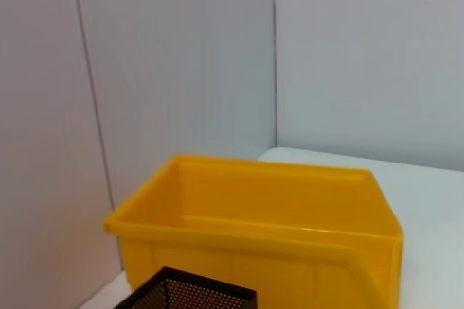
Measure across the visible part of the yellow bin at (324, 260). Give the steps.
True span ≈ 22.2 cm
Edges: (122, 249), (399, 272)
Span in the image = sqrt((399 - 122)^2 + (272 - 249)^2) = 278 px
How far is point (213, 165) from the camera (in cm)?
53.2
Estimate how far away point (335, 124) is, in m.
0.883
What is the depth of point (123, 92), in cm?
54.2
